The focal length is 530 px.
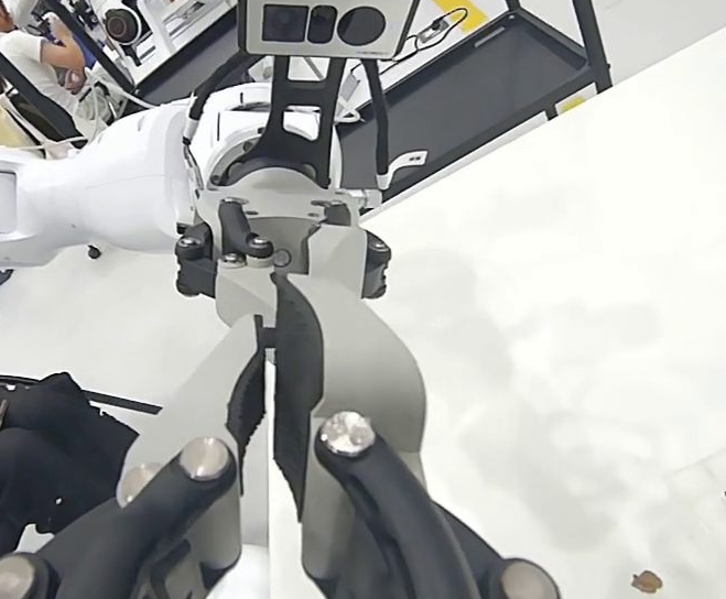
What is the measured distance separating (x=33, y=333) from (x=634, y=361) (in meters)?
2.335

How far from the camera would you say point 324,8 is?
7.41 inches

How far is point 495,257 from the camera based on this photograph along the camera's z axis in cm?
48.1

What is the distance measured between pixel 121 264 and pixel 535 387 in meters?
2.007

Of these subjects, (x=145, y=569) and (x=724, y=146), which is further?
(x=724, y=146)

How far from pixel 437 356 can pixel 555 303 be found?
99 millimetres

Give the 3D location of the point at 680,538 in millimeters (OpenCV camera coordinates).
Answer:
(168, 128, 305)

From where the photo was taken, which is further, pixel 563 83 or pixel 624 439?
pixel 563 83

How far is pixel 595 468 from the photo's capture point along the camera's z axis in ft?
1.132

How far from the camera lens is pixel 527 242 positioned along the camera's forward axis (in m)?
0.473

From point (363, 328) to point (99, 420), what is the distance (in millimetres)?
1060

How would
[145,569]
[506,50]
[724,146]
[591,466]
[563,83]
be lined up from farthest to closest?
[506,50], [563,83], [724,146], [591,466], [145,569]

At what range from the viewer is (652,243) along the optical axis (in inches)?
16.37

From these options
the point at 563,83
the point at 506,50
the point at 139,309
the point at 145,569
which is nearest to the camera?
the point at 145,569

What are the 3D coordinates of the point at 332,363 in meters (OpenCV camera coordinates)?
(-0.005, 0.011, 0.089)

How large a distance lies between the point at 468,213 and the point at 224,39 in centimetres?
62.9

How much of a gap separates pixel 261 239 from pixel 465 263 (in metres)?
0.310

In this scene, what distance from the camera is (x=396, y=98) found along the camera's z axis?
1.077 metres

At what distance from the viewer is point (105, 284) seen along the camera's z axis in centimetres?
203.4

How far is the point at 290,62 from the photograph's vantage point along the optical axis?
25.1 cm

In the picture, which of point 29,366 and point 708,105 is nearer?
point 708,105

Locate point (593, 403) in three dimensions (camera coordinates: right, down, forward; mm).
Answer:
(148, 69, 368)

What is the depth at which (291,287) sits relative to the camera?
0.107 m
